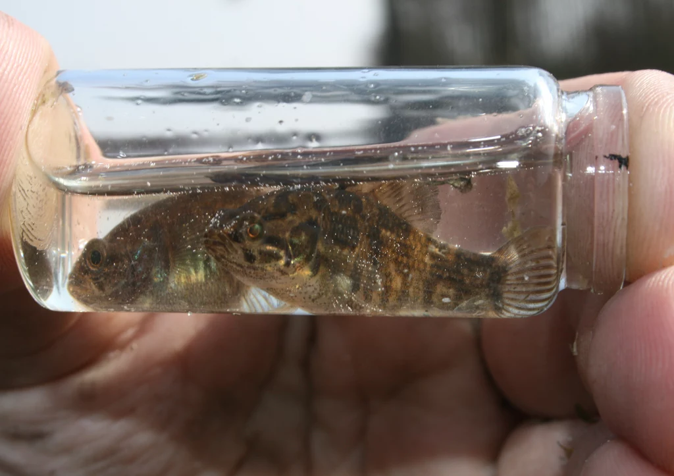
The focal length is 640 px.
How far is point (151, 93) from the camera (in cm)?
6.7
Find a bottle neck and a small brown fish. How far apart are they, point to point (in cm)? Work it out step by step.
Bottle neck: at (596, 189), depth ≈ 6.2 cm
Small brown fish: at (374, 257), depth ≈ 6.0 cm
Gap across the image ≈ 2.2 cm
Depth gap = 6.2 - 6.0 = 0.2 cm
Total distance = √(gap across the image² + depth gap²) = √(2.2² + 0.2²) = 2.2 cm
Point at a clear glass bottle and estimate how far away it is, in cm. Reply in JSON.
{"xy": [323, 190], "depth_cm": 6.0}
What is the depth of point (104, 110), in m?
0.067
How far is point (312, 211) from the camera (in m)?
0.060
